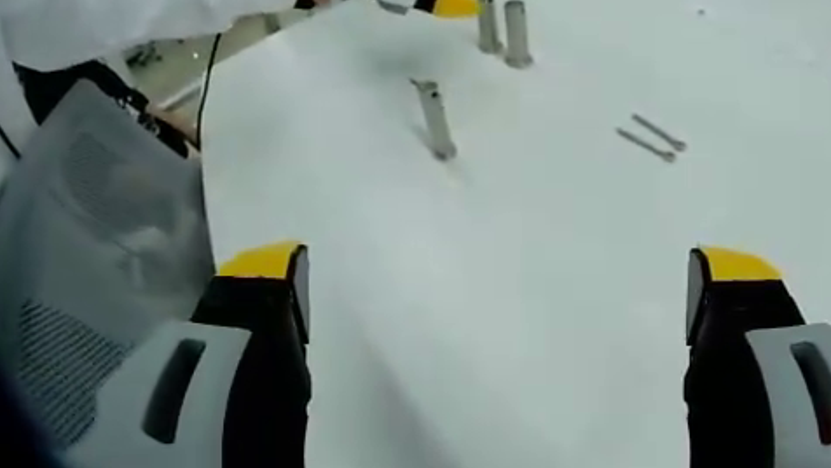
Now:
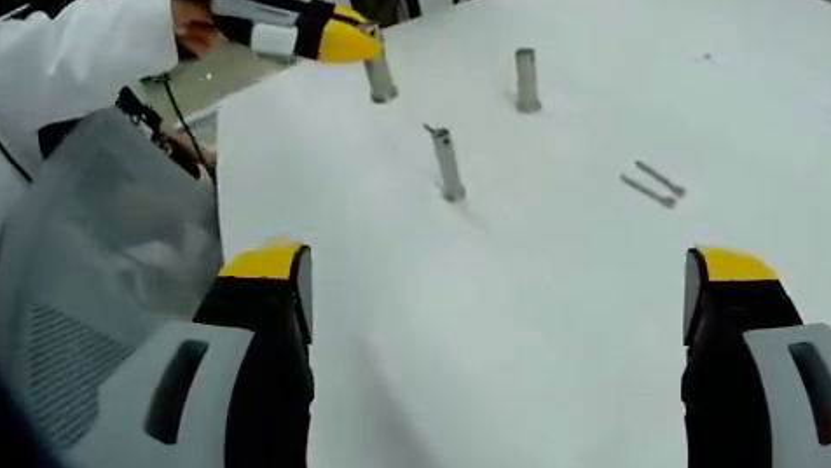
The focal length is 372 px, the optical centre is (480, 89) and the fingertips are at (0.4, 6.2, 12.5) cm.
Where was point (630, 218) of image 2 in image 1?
[626, 175]
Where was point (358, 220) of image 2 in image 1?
[346, 182]
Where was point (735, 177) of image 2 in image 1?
[734, 133]
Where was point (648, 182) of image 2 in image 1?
[646, 136]
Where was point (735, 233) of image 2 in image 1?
[735, 195]
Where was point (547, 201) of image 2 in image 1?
[540, 157]
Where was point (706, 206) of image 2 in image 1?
[706, 163]
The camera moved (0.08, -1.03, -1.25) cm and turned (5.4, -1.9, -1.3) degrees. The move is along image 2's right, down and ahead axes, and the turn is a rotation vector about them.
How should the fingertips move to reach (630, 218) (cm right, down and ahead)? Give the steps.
In image 1: (626, 175)
Lens distortion: too large to triangulate
Depth by eye ≈ 24.6 cm
Right of the camera ≈ 11.0 cm
Down from the camera ≈ 9.5 cm
Offset = (right, down, depth) - fingertips = (11.0, 9.5, 24.6) - (0.4, 6.2, 12.5) = (10.6, 3.3, 12.1) cm
Between the fingers? no
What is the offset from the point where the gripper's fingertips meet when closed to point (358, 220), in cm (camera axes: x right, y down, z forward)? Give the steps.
In image 1: (346, 182)
Lens distortion: small
Corrected for the turn = (346, 182) rotated by (-5.4, 1.9, 1.3) degrees = (354, 216)
Disparity in x = 354 - 358 = -4 px, too small to triangulate
Depth by eye ≈ 27.6 cm
Right of the camera ≈ -9.9 cm
Down from the camera ≈ 10.7 cm
Offset = (right, down, depth) - fingertips = (-9.9, 10.7, 27.6) - (0.4, 6.2, 12.5) = (-10.3, 4.5, 15.1) cm
Between the fingers? no
